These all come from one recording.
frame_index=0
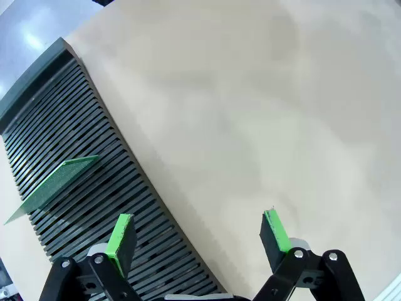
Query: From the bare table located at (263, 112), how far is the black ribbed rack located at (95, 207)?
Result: The distance separating the bare table located at (263, 112) and the black ribbed rack located at (95, 207) is roughly 21.9 cm.
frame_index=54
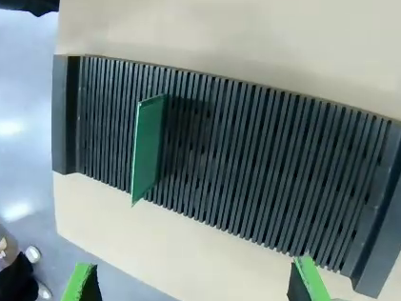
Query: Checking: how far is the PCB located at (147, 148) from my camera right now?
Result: Looking through the camera, the PCB located at (147, 148) is about 40.3 cm away.
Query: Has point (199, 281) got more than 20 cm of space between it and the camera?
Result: Yes.
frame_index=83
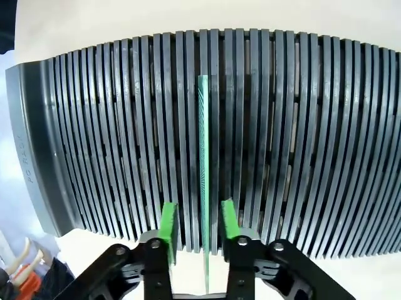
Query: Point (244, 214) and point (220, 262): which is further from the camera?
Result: Between point (220, 262) and point (244, 214), the one that lies farther from the camera is point (220, 262).
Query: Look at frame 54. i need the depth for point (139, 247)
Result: The depth of point (139, 247) is 50.8 cm.
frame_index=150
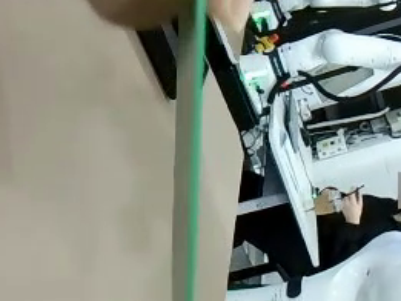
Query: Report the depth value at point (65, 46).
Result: Measured from the camera, point (65, 46) is 44.6 cm away.
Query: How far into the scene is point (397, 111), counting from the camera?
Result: Judging by eye, point (397, 111) is 521.1 cm from the camera.
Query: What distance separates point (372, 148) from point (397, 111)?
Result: Taking depth into account, point (372, 148) and point (397, 111) are 67.5 cm apart.
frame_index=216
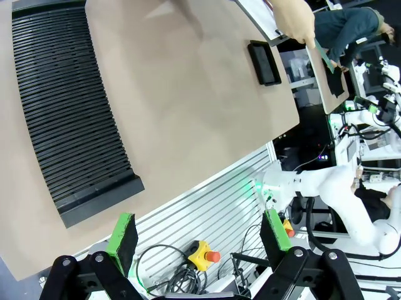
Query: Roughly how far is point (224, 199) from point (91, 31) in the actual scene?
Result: A string stretched from point (224, 199) to point (91, 31) would measure 72.5 cm.
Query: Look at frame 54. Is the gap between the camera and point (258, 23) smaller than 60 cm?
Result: Yes.
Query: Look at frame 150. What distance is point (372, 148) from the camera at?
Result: Measured from the camera, point (372, 148) is 479.8 cm away.
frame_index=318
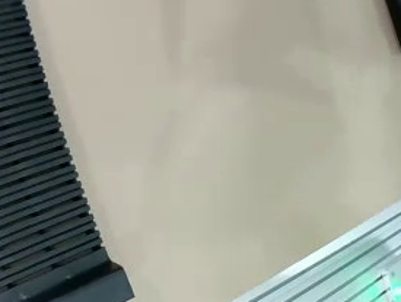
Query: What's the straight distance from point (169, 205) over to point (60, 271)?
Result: Point (60, 271) lies at a distance from point (169, 205) of about 14.5 cm.
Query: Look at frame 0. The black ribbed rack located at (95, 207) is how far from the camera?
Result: Seen from the camera, the black ribbed rack located at (95, 207) lies at a depth of 23.4 cm.
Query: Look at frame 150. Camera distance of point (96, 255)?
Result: The distance between the camera and point (96, 255) comes out to 39.9 cm.
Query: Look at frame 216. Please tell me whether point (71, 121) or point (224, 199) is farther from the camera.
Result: Of point (71, 121) and point (224, 199), the more distant from the viewpoint is point (224, 199).
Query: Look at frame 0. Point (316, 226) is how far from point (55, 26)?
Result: The straight-line distance between point (55, 26) and point (316, 226) is 224.7 cm.
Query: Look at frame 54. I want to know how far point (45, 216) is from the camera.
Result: The depth of point (45, 216) is 218.9 cm.
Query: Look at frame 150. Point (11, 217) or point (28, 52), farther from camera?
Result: Between point (11, 217) and point (28, 52), the one lying at greater depth is point (28, 52).
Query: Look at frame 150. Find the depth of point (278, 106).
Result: The range from the camera to point (278, 106) is 229.8 cm.
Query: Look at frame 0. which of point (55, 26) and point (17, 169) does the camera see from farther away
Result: Of point (55, 26) and point (17, 169), the more remote from the camera is point (55, 26).
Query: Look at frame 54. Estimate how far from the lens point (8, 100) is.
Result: The distance from the camera to point (8, 100) is 213.8 cm.
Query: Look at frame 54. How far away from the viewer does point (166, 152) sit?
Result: Relative to the camera, point (166, 152) sits at a depth of 43.1 cm.
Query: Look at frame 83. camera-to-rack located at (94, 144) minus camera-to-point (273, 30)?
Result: Relative to the camera, the rack located at (94, 144) is deeper than point (273, 30) by 3.8 cm.
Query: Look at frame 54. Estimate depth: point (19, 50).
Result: In camera coordinates, point (19, 50) has a depth of 198.1 cm.
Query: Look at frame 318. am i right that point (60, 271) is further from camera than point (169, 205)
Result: No.
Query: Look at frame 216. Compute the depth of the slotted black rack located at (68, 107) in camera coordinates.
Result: The slotted black rack located at (68, 107) is at a depth of 38.8 cm.
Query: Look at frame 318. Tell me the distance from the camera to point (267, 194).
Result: Point (267, 194) lies at roughly 61.5 cm from the camera.
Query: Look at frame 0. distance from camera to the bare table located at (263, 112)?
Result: Seen from the camera, the bare table located at (263, 112) lies at a depth of 24.8 cm.
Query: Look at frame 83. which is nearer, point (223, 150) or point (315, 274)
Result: Between point (223, 150) and point (315, 274), the one that comes first in depth is point (315, 274).
